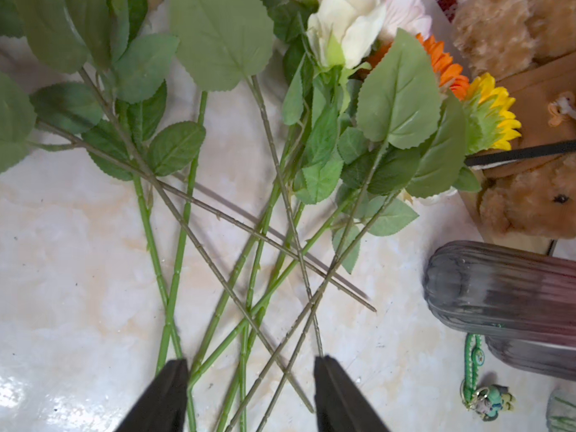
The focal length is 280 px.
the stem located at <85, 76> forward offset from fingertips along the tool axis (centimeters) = 12.7
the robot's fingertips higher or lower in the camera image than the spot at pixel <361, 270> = lower
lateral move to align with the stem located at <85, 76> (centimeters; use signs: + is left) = 10.1
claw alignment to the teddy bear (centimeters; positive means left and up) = [-28.7, 11.7]
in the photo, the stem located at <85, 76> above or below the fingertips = above
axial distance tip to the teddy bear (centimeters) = 28.7
